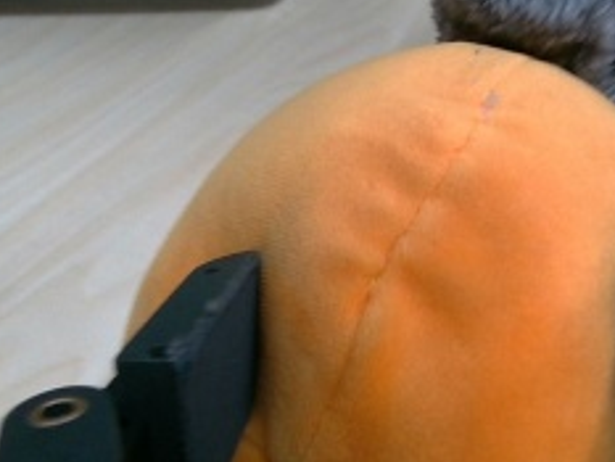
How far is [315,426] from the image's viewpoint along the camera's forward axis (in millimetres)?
83

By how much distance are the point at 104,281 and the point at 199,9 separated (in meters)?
0.184

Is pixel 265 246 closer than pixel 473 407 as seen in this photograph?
No

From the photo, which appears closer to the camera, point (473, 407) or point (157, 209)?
point (473, 407)

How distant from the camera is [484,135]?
0.088 metres

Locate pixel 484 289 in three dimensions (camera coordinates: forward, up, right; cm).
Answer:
(8.0, -0.8, 2.6)

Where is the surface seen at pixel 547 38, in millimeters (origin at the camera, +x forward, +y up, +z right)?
(119, 42, 52)

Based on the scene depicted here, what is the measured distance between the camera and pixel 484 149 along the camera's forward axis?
0.087 meters

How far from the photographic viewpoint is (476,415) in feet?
0.249

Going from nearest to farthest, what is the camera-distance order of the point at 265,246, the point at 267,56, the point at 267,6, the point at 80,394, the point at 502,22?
the point at 80,394 < the point at 265,246 < the point at 502,22 < the point at 267,56 < the point at 267,6

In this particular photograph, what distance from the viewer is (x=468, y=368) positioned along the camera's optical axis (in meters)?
0.077

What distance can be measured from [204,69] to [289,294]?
216 mm

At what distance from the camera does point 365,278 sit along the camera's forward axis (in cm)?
8.5

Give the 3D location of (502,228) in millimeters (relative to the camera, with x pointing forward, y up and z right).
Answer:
(82, 0, 29)

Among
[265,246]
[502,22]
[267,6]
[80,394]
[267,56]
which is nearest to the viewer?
[80,394]

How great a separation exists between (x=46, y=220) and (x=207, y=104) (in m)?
0.087

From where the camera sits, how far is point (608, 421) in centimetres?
7.7

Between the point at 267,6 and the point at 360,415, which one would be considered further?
the point at 267,6

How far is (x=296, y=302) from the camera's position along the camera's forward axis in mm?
89

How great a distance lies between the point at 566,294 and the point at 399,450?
0.033 meters

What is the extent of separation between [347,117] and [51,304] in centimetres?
13.1

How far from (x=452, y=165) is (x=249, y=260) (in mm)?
35

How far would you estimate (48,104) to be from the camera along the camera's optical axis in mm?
259
